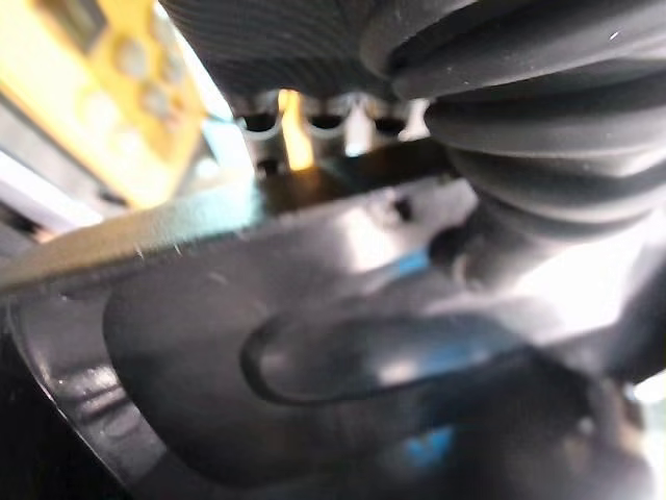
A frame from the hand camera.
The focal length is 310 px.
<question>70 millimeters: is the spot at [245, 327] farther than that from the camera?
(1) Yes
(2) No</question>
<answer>1</answer>
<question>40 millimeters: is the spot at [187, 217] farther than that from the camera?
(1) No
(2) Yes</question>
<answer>2</answer>
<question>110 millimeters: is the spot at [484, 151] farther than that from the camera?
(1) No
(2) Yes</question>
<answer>1</answer>
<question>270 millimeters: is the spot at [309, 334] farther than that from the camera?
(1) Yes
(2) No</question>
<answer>2</answer>
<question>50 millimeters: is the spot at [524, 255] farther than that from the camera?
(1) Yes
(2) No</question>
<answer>1</answer>
